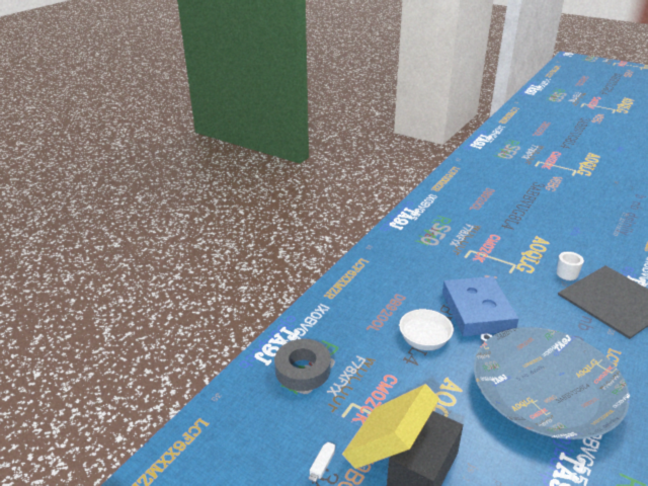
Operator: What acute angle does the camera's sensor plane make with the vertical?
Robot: 34°
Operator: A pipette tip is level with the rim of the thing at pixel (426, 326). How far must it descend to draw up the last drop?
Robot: 10 mm
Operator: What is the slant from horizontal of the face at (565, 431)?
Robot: 32°
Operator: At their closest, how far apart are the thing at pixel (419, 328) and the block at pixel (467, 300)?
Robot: 13 mm
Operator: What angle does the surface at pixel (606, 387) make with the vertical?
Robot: 58°
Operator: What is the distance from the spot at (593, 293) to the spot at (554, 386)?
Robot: 196 mm
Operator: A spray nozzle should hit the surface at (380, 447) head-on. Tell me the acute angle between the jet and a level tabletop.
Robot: 0°
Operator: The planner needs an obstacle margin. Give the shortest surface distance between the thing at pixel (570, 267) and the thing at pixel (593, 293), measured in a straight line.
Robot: 7 mm
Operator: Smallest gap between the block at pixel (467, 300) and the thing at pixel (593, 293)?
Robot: 83 mm
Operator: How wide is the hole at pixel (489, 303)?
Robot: 18 mm
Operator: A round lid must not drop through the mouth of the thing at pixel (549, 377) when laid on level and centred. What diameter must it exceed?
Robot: 158 mm
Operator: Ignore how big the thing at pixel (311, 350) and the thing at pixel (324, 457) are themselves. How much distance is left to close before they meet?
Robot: 77 mm
